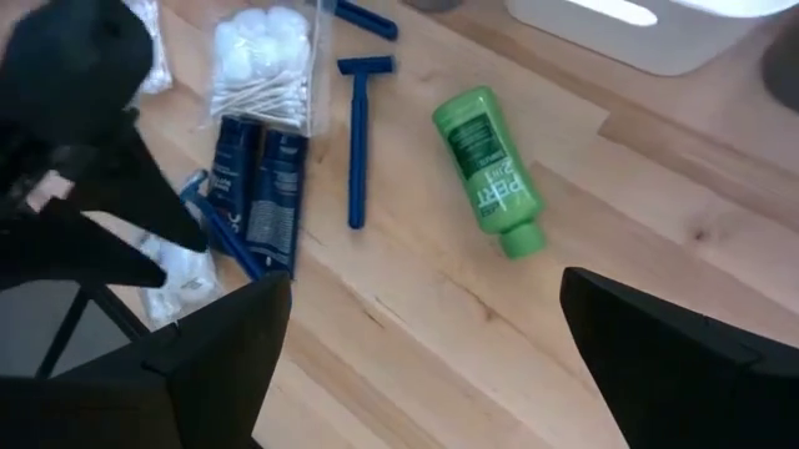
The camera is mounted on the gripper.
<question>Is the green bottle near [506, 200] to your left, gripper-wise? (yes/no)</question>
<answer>No</answer>
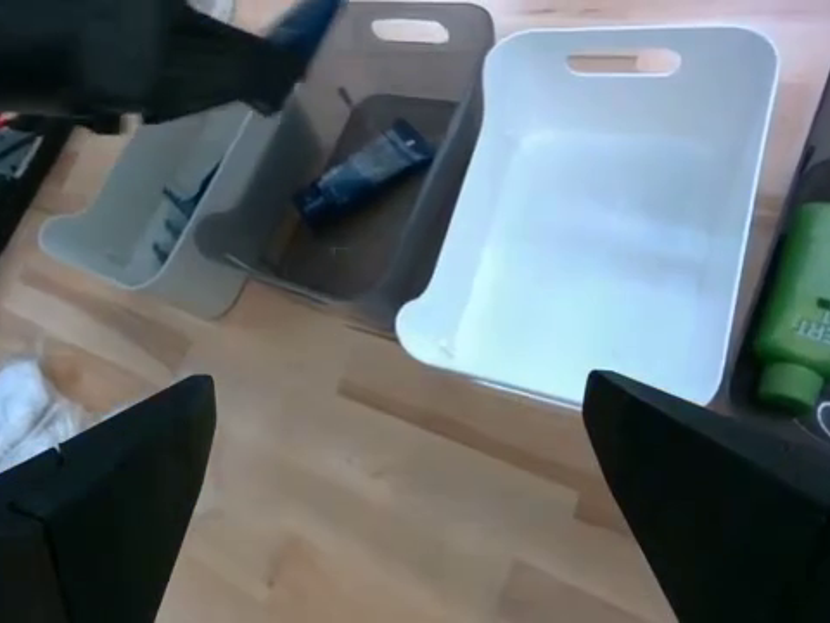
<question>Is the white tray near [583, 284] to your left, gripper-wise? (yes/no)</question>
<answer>No</answer>
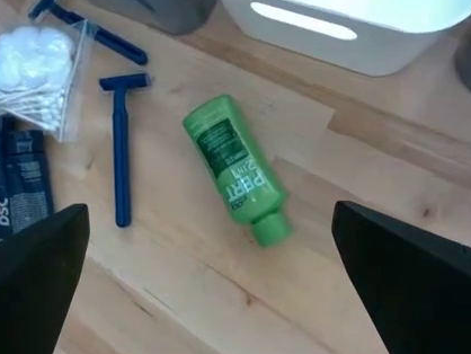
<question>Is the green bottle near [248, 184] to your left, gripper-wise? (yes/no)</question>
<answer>No</answer>
